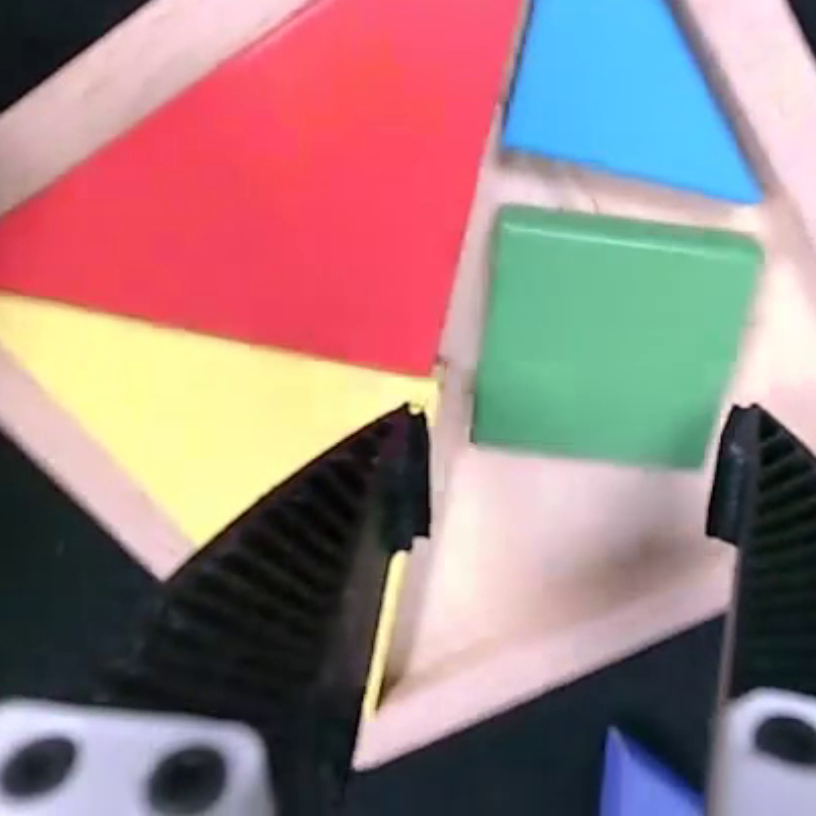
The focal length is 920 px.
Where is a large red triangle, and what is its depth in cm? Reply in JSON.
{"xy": [277, 208], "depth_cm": 13.2}
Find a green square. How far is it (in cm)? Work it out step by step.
Location: (614, 331)
Endpoints: (484, 325), (738, 354)
Size in the image = sqrt((738 - 484)^2 + (354 - 325)^2) = 256 px
True size ≈ 3.9 cm
Depth = focal length * true size / size in the image = 920 * 3.9 / 256 = 14.0 cm
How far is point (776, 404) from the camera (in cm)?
14.8
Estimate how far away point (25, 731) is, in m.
0.08
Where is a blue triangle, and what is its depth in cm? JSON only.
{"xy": [622, 65], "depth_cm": 12.5}
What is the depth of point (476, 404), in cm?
14.4
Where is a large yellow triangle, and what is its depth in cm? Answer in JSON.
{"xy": [187, 413], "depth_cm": 14.5}
